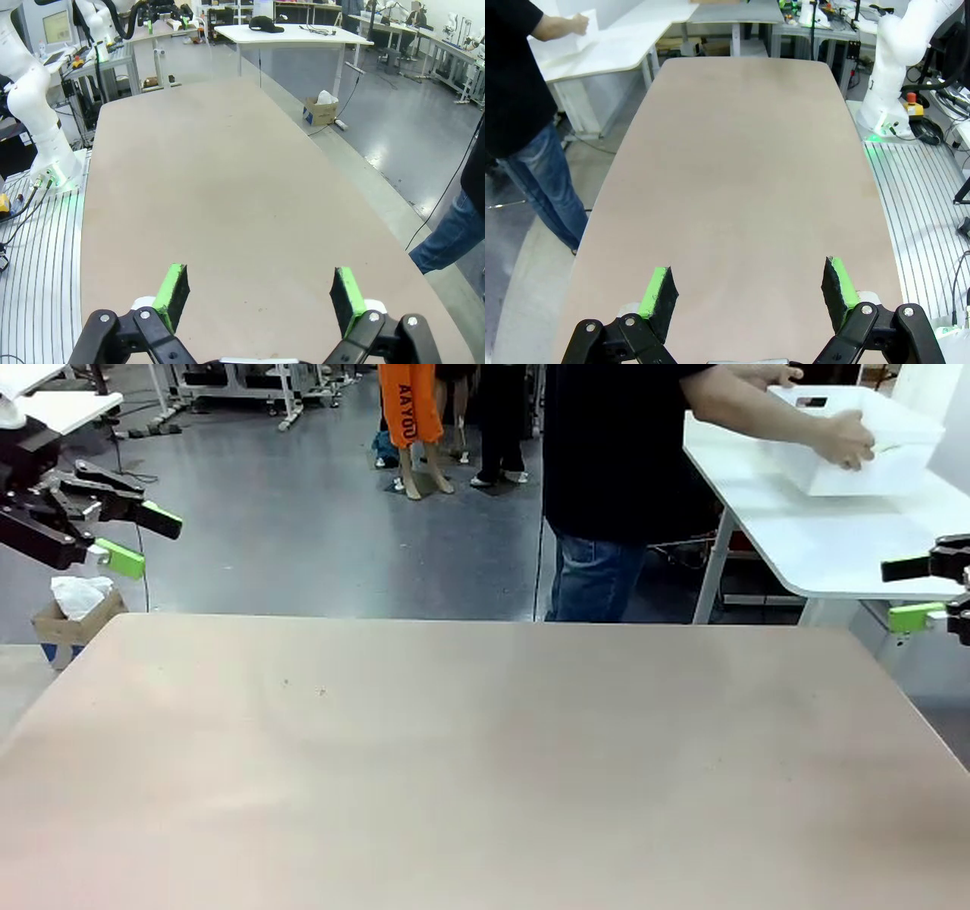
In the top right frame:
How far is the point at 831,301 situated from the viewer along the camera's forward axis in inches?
4.38

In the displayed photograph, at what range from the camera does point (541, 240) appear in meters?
1.520

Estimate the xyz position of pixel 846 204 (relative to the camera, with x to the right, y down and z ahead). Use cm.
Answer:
(24.1, 3.7, 51.9)

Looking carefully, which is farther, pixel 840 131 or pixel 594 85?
pixel 594 85

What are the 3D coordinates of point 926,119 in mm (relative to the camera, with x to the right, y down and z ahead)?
(823, -279, 904)

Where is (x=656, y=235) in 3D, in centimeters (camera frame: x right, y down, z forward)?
(-13.1, 9.0, 49.2)

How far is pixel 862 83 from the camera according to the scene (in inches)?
94.56

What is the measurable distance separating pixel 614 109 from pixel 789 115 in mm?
2072

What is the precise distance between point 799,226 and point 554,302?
1486 mm

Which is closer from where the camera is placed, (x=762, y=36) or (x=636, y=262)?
(x=636, y=262)

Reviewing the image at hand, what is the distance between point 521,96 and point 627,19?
1.704 metres

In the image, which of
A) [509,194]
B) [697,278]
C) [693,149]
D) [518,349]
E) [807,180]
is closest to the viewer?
[697,278]

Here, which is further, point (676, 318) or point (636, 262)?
point (636, 262)

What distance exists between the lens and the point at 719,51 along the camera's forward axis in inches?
89.23

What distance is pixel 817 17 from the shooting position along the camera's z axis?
1661mm

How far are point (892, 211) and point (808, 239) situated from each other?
1.200 ft

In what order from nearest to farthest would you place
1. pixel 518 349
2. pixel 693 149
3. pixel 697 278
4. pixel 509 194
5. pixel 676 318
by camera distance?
pixel 676 318
pixel 697 278
pixel 693 149
pixel 518 349
pixel 509 194

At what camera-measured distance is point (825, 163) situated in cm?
59.1

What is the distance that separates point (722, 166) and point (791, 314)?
33.6cm

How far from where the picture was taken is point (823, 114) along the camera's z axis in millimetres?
711

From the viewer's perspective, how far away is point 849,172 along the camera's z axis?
574mm

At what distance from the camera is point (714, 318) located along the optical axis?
0.394m

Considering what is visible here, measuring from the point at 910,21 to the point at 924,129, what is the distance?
0.489m
